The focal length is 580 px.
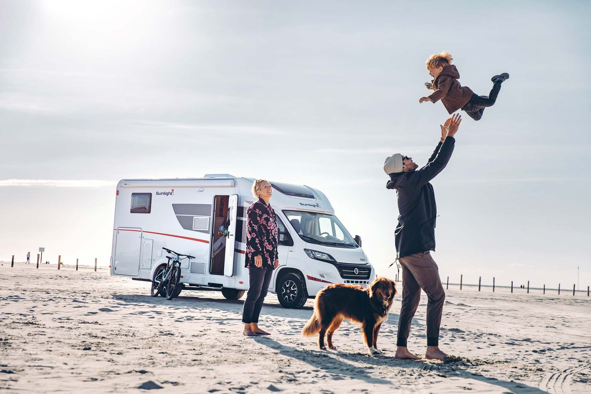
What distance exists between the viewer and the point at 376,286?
21.2 ft

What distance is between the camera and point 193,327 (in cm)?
835

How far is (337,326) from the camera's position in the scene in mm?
6836

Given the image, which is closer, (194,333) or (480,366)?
(480,366)

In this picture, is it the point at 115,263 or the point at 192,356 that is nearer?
the point at 192,356

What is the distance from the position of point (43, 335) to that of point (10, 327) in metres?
0.81

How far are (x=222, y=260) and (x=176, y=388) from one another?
32.6ft

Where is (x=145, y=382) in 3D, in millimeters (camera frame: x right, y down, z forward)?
(-1175, 1453, 4523)

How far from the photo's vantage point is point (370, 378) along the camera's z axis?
506 cm

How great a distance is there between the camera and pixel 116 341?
6.66 m

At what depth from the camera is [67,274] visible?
27.5 metres

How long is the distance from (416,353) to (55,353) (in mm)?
3958

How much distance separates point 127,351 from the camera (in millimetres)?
6008

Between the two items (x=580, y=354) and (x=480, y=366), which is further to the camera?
(x=580, y=354)

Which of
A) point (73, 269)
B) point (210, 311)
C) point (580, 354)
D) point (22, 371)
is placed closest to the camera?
point (22, 371)

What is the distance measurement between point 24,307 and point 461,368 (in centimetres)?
749

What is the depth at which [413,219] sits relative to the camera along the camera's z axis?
578 cm

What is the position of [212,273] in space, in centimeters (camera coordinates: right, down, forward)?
(-194, 181, 1358)

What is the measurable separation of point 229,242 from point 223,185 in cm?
144

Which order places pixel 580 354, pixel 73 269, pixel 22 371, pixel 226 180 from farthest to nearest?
pixel 73 269 > pixel 226 180 > pixel 580 354 > pixel 22 371

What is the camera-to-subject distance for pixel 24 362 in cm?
508

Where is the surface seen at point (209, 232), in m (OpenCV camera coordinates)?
(-2.02, 0.83, 13.58)

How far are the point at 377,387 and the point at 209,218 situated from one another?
30.6 ft
